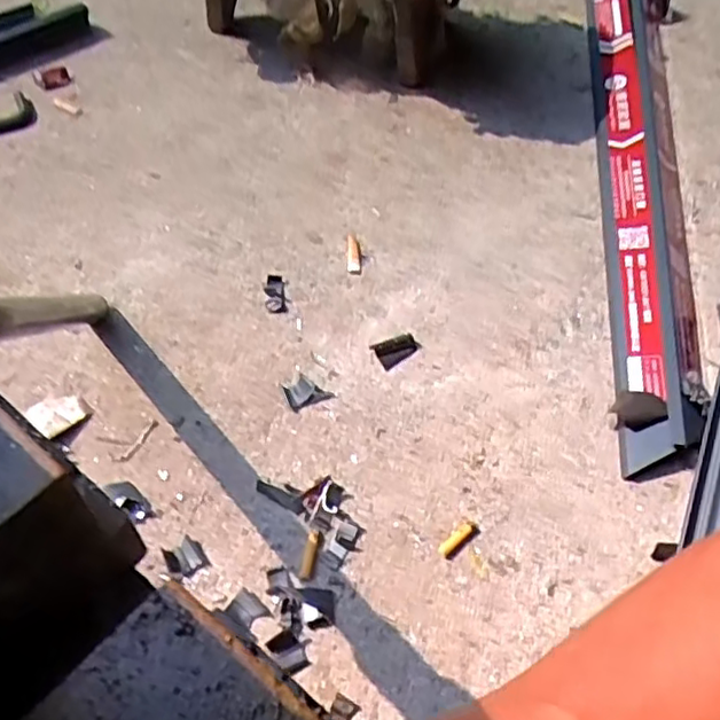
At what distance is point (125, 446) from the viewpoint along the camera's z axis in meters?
0.551

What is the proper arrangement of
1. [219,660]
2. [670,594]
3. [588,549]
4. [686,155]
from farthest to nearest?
[686,155]
[588,549]
[670,594]
[219,660]

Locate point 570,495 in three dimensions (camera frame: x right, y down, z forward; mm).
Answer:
(159, 103, 552)

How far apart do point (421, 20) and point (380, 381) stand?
1.198 ft

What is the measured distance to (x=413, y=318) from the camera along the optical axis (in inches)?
24.42

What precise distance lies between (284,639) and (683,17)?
94.4 cm

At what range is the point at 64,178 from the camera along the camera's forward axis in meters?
0.682

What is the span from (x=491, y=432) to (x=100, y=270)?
14.12 inches

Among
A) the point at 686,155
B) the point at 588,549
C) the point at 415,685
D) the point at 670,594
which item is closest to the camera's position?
the point at 670,594

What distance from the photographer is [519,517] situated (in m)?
0.542

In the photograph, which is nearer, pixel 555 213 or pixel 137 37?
pixel 555 213

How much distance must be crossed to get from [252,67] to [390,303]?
335 millimetres

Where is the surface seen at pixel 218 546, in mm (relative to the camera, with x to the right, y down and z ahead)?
(-100, 132, 517)

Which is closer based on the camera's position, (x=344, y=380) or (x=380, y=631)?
(x=380, y=631)

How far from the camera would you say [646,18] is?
3.139ft

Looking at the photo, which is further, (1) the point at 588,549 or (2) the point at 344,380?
(2) the point at 344,380

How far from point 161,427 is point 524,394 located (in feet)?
0.950

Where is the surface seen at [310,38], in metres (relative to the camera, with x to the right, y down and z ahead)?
(-0.051, -0.328, 0.745)

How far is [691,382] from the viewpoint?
0.587 metres

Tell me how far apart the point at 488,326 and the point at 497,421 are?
9.0cm

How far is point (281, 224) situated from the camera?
66.8 centimetres

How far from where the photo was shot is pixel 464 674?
0.481 metres

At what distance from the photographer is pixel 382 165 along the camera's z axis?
719 mm
